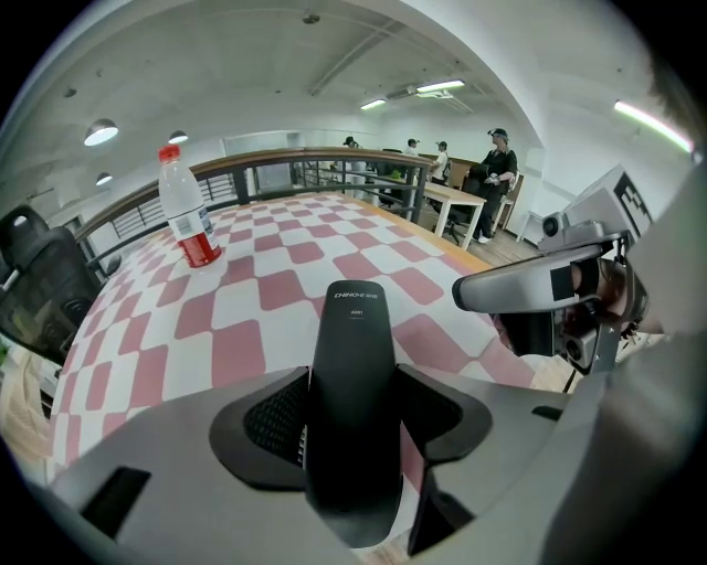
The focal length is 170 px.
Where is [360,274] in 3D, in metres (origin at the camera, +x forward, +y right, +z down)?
(0.277, 0.014, -0.017)

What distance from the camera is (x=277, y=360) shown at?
6.22 inches

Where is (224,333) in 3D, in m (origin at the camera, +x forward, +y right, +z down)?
(0.174, -0.159, 0.062)

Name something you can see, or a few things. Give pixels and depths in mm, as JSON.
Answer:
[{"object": "handset", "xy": [355, 330], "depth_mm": 115}]

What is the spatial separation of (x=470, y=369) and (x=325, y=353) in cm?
16.6

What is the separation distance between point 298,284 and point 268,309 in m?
0.06

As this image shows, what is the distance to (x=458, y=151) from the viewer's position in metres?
3.12

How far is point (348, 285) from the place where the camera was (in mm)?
138

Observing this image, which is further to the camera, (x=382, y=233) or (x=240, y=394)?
(x=382, y=233)

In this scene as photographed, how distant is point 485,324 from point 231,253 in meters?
0.49

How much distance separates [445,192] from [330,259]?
1.57 metres

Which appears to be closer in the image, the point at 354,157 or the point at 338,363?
the point at 338,363

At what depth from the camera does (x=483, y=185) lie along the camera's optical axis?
1.67 m

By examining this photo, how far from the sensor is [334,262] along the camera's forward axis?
30.1 centimetres

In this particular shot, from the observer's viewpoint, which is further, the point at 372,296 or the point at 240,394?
the point at 372,296

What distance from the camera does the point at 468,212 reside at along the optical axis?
1.76 m

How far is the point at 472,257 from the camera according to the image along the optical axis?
348mm

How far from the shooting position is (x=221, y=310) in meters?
0.20
